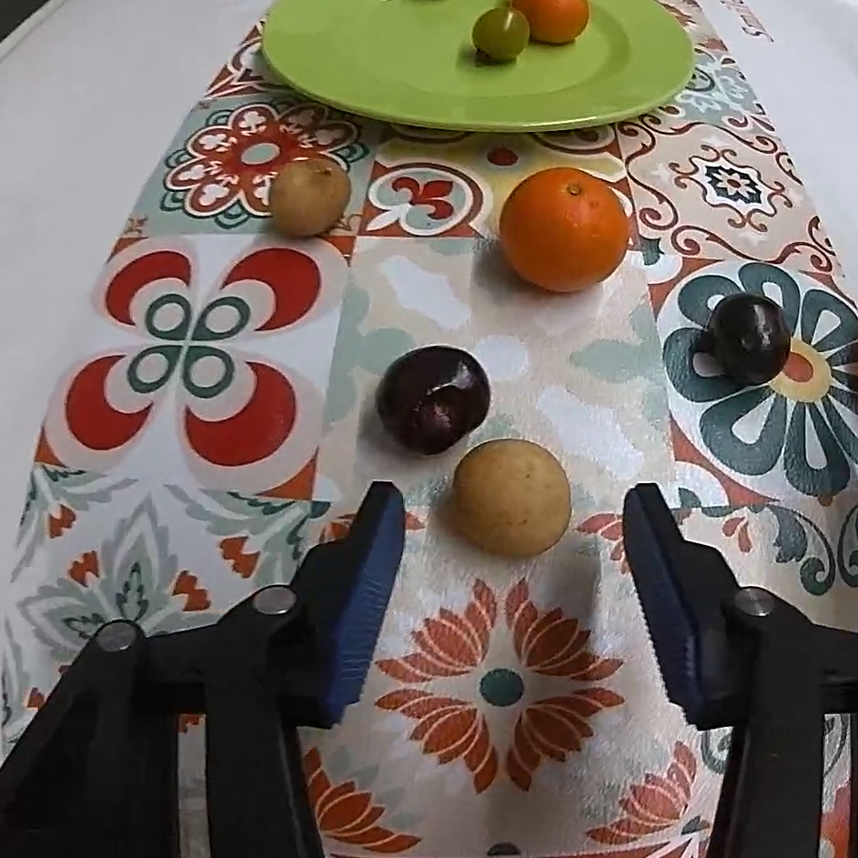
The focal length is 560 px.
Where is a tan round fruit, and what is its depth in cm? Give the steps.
Location: (511, 489)
Edge pixels: (452, 498), (570, 498)
Apparent size = 570 - 452 = 118 px
Physical size: about 2.7 cm
Depth = focal length * physical size / apparent size = 560 * 2.7 / 118 = 12.8 cm
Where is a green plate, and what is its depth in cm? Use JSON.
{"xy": [360, 41], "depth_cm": 24.2}
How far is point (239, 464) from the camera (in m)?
0.14
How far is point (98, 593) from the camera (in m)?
0.11
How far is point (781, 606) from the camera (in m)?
0.07
